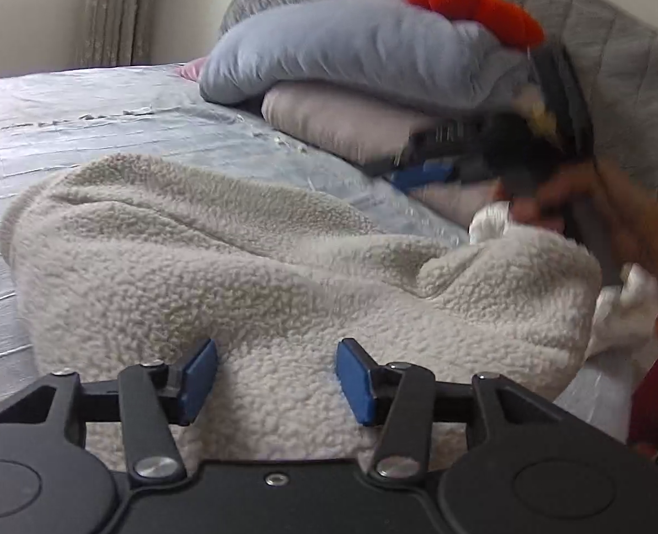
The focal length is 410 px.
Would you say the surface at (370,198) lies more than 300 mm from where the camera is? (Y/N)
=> Y
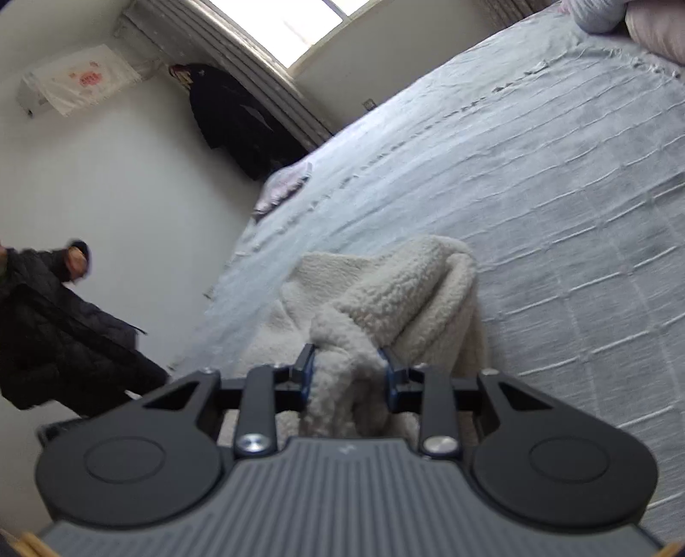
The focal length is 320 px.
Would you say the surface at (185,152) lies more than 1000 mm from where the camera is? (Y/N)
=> Y
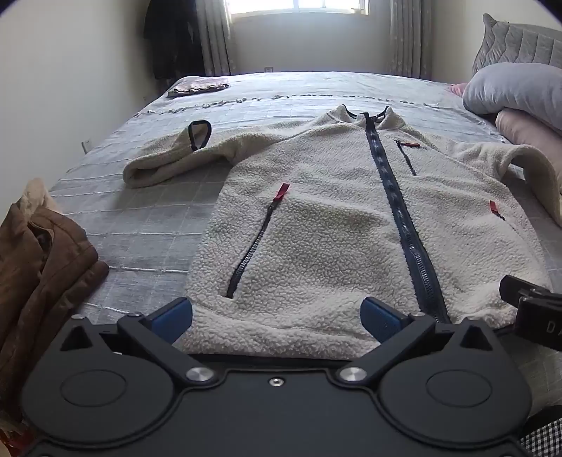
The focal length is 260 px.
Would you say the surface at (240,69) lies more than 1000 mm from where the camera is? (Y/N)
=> Y
